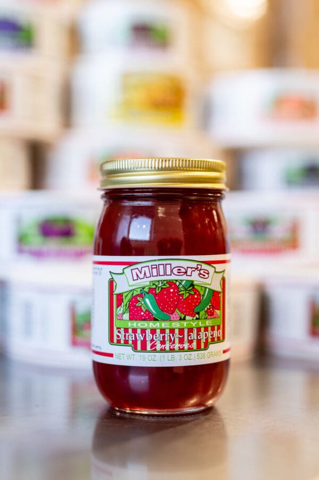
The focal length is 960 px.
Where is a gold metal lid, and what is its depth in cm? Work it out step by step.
Pixel: (163, 173)
Edge pixels: (101, 173), (225, 173)
Apparent size = 225 - 101 = 124 px
Actual size: about 7.0 cm
Distance = focal length * actual size / apparent size = 960 * 7.0 / 124 = 54.2 cm
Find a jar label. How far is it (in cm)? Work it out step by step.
Pixel: (160, 309)
Edge pixels: (93, 313), (227, 307)
Apparent size = sqrt((227 - 93)^2 + (313 - 307)^2) = 134 px
Actual size: about 7.6 cm
Distance = focal length * actual size / apparent size = 960 * 7.6 / 134 = 54.4 cm
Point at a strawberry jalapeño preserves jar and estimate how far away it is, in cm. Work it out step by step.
Pixel: (162, 286)
Edge pixels: (160, 413), (162, 160)
Apparent size = sqrt((162 - 160)^2 + (413 - 160)^2) = 253 px
Actual size: about 14.5 cm
Distance = focal length * actual size / apparent size = 960 * 14.5 / 253 = 55.0 cm
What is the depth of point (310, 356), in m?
0.753
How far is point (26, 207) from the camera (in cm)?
78.0
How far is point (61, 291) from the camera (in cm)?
70.9
